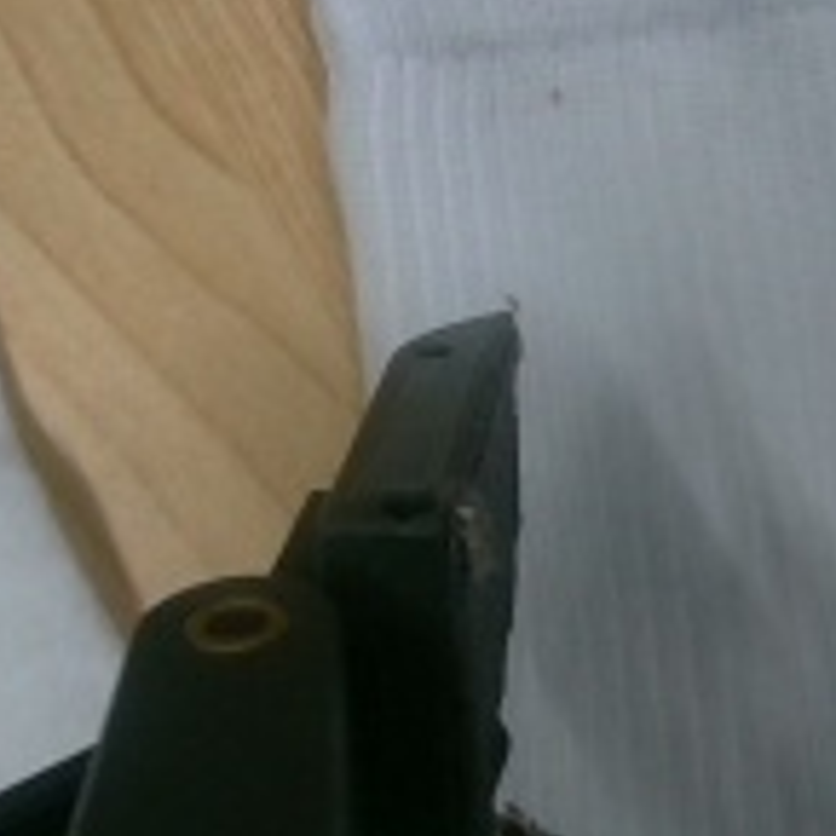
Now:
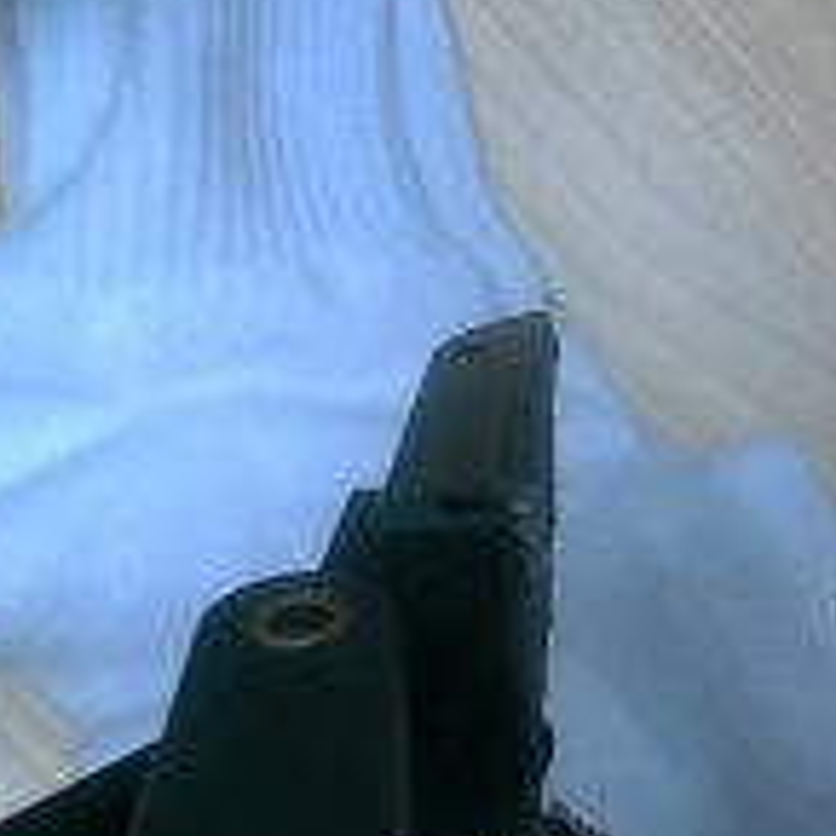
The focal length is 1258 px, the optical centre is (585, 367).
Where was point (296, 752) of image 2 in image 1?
on the gripper
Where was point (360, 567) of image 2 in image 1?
on the gripper
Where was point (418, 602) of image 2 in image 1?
on the gripper
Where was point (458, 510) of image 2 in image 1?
on the gripper
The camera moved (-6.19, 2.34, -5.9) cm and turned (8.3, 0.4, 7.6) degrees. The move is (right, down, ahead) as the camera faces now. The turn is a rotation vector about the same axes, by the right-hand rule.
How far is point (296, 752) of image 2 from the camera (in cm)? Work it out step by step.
Match in image 1: it moves with the camera, so can't triangulate
Depth ≈ 6.0 cm
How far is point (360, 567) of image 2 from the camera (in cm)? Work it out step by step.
Match in image 1: it moves with the camera, so can't triangulate
Depth ≈ 7.6 cm
